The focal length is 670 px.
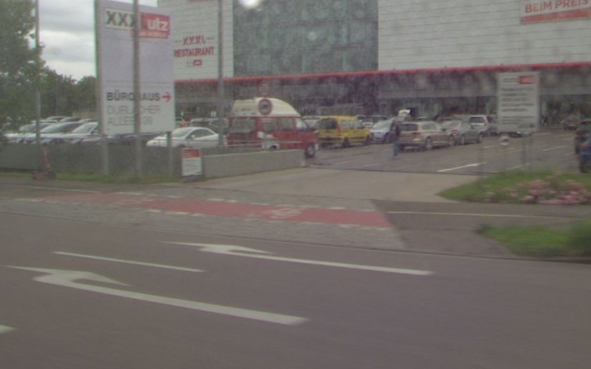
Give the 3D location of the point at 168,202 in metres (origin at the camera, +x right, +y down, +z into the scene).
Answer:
(-2.95, 0.39, 16.22)

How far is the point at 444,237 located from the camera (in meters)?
10.6

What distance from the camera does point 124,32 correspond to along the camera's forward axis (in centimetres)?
2259

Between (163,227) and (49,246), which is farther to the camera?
(163,227)

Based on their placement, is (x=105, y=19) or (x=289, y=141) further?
(x=289, y=141)

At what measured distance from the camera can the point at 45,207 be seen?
16195 mm

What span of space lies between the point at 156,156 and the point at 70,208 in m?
14.6

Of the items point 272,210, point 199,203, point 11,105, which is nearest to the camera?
point 272,210

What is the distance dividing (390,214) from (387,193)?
147 inches

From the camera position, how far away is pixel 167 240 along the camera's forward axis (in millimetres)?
11271

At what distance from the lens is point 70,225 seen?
1338cm

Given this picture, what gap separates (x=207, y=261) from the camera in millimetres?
9129

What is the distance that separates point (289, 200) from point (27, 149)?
79.8 ft

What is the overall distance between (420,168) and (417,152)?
33.5ft

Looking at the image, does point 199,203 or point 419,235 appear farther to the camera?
point 199,203

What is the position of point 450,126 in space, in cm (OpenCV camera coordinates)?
(919, -324, 3849)

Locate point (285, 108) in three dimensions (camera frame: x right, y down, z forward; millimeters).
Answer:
(-377, -3278, 29842)

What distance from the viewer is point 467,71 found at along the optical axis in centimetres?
6981

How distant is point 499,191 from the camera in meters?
14.6

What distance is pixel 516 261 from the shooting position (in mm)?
8744

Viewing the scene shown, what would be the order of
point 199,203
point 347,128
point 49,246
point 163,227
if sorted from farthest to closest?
point 347,128, point 199,203, point 163,227, point 49,246

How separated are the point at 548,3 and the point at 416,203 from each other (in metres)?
62.9

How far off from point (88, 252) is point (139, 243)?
1.03 meters
